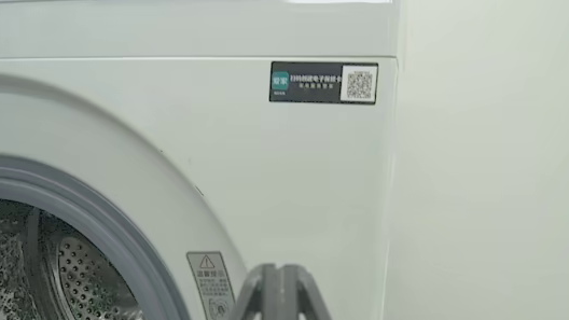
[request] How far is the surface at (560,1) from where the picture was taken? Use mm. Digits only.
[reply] 622
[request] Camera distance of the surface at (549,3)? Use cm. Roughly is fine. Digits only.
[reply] 63
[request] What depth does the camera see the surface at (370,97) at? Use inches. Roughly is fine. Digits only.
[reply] 8
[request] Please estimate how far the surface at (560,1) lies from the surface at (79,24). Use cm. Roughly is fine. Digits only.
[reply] 57
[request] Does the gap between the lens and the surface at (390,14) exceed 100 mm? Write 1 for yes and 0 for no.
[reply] 1
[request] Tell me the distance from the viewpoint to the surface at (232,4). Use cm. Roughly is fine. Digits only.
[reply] 22
